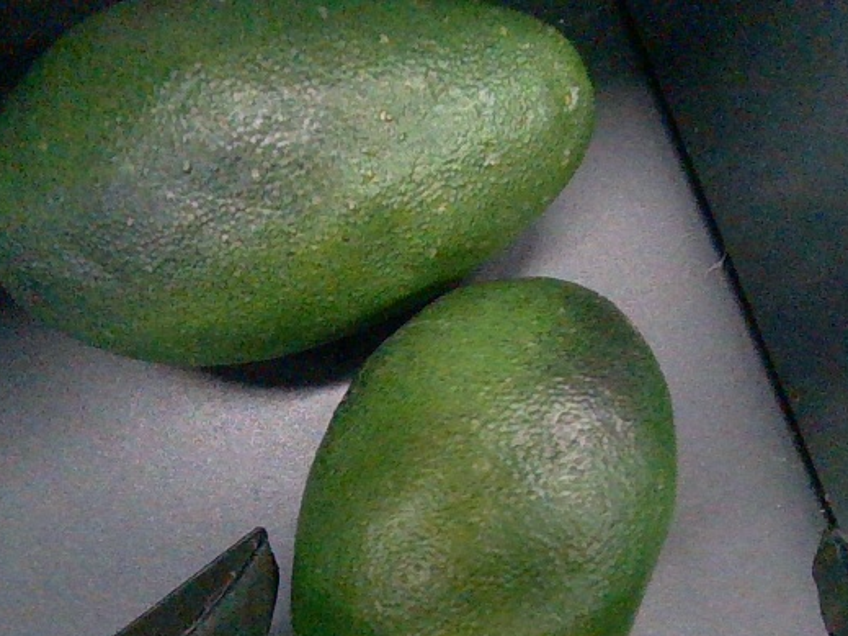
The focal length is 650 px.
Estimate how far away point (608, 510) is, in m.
0.089
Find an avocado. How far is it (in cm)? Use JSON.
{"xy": [486, 541], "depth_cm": 8.6}
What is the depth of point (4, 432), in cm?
12.3
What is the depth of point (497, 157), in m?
0.096
